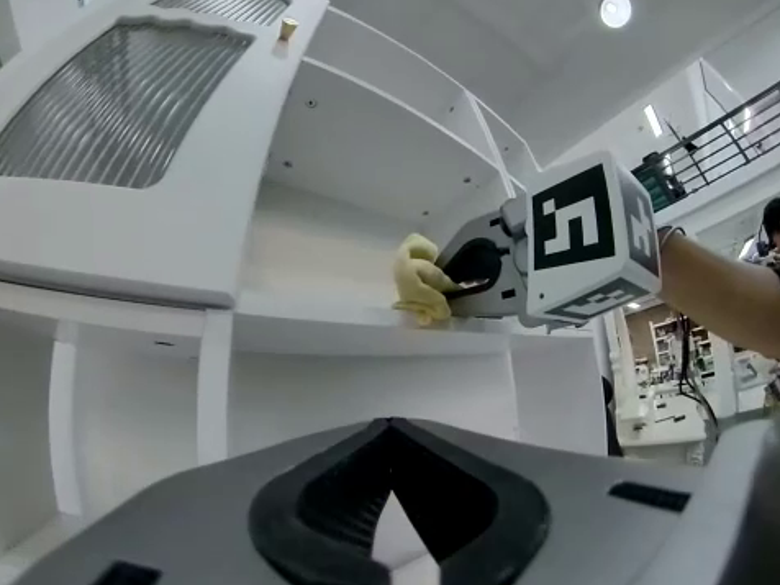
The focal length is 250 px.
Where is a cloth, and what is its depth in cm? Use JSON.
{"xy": [421, 281], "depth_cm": 21.5}
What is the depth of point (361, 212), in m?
0.526
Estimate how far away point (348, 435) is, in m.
0.093
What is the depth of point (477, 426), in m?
0.549
